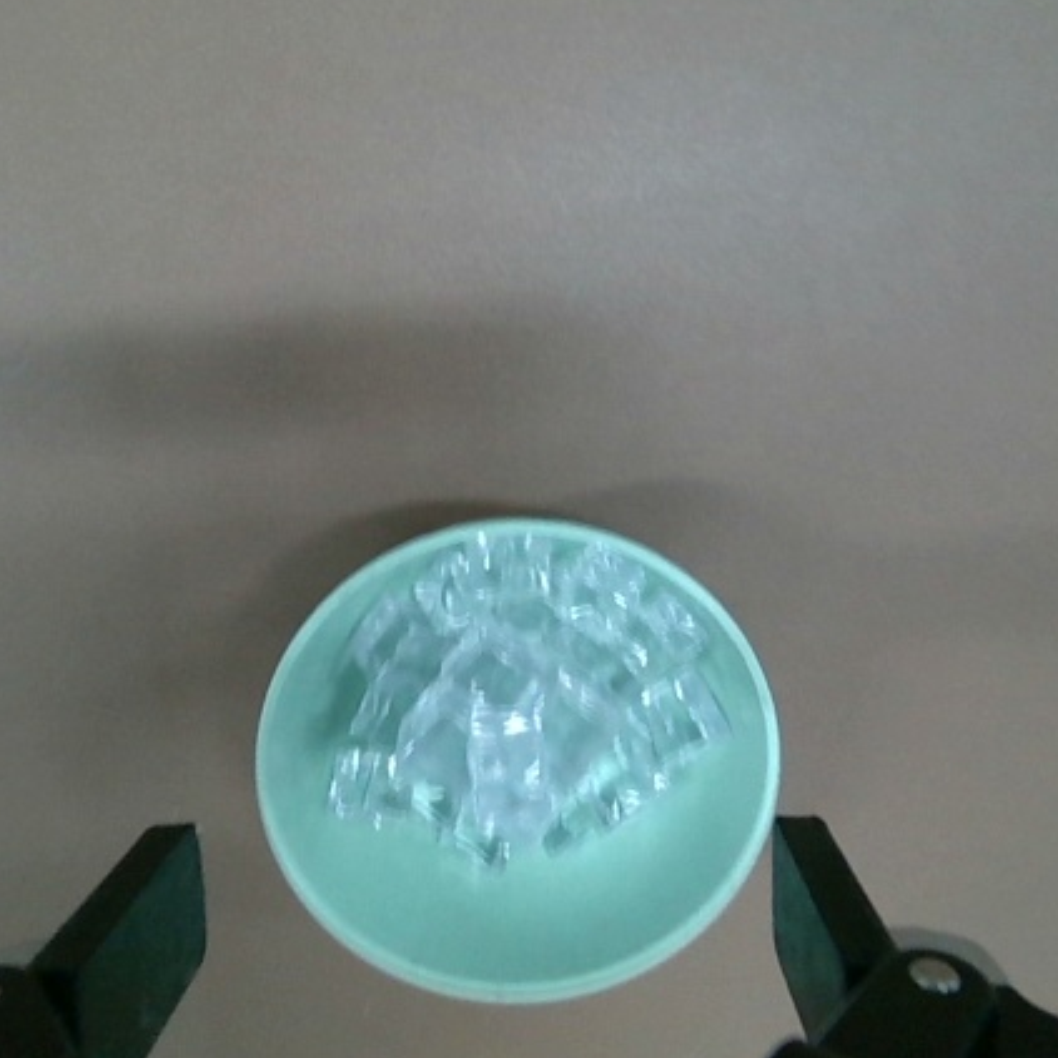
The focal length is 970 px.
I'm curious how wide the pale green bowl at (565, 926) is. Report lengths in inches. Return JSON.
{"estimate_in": 5.2}
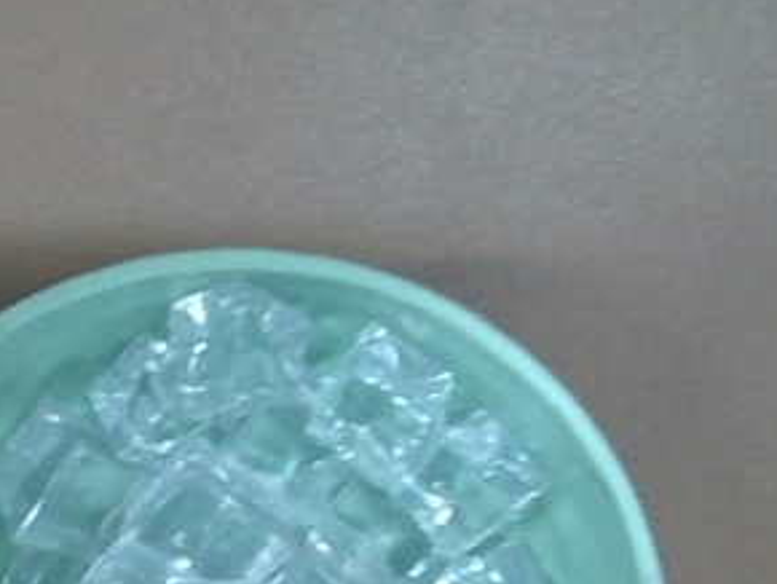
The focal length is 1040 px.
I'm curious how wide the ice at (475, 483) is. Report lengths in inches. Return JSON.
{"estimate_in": 0.9}
